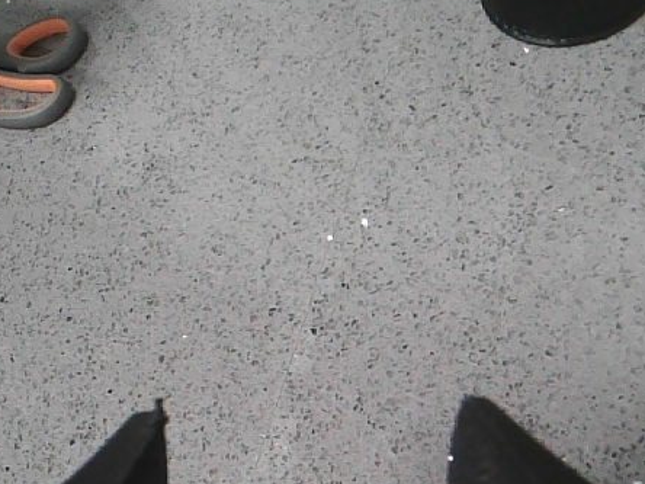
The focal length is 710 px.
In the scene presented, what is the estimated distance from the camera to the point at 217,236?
34.3 cm

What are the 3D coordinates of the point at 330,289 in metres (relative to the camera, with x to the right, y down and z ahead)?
(0.004, 0.021, 0.314)

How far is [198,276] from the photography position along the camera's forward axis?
33.6 centimetres

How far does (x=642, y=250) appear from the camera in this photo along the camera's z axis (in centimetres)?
28.3

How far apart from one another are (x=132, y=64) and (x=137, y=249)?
12.2cm

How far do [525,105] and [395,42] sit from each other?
0.077m

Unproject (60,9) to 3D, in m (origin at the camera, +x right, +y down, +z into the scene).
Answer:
(-0.165, -0.146, 0.452)

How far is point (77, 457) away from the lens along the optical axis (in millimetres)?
312

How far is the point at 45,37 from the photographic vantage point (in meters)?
0.442

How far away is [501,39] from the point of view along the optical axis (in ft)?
1.135

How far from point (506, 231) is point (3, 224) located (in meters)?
0.264

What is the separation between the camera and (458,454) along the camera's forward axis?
0.355 feet

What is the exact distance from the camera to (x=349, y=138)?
0.346m

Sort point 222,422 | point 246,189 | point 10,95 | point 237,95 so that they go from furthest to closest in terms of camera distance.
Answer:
point 10,95 > point 237,95 > point 246,189 > point 222,422

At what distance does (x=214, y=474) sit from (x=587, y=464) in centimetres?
14.5

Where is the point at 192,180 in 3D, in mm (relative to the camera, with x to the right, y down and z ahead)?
(-66, -31, 362)

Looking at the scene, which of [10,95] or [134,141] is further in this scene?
[10,95]

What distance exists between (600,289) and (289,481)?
0.472ft

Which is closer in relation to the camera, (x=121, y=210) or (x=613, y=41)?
(x=613, y=41)

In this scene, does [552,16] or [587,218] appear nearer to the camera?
[587,218]

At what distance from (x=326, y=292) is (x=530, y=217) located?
0.304 feet

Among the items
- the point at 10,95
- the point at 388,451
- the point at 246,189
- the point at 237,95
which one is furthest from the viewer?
the point at 10,95

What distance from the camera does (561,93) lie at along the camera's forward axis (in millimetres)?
324
